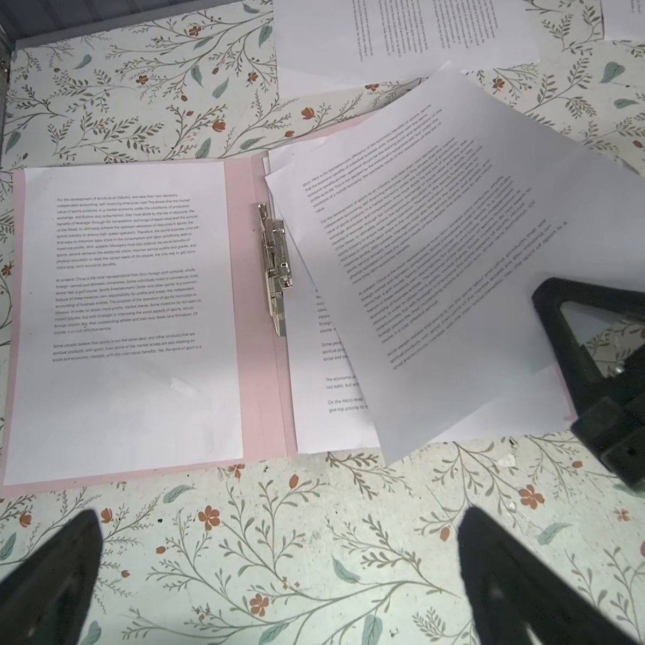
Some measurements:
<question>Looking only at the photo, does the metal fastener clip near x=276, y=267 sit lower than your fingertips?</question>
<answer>No.</answer>
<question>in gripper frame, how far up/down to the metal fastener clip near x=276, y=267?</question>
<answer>Down 3 cm.</answer>
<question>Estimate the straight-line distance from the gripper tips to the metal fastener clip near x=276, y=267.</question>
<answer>Approx. 29 cm.</answer>
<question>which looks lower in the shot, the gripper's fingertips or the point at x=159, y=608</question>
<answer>The point at x=159, y=608.</answer>
